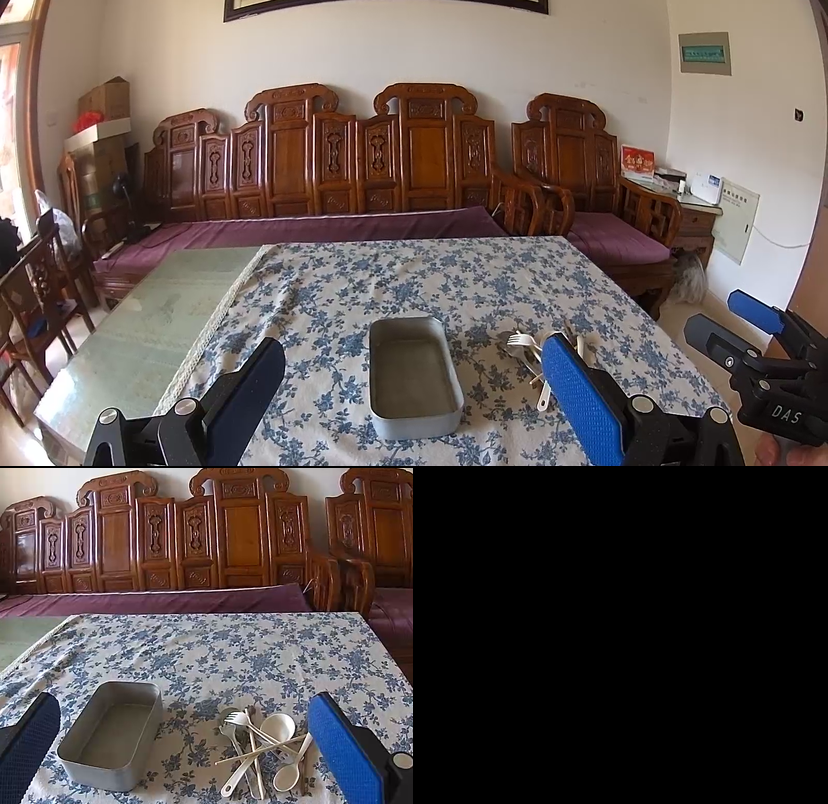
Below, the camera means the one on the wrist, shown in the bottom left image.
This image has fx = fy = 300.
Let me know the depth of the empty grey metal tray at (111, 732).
Roughly 50.6 centimetres.
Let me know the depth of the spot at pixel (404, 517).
Roughly 130.2 centimetres.
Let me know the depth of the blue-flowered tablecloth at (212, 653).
Roughly 74.7 centimetres.
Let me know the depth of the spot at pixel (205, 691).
Roughly 60.8 centimetres.
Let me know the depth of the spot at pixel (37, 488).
Roughly 162.8 centimetres.
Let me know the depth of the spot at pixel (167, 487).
Roughly 153.6 centimetres.
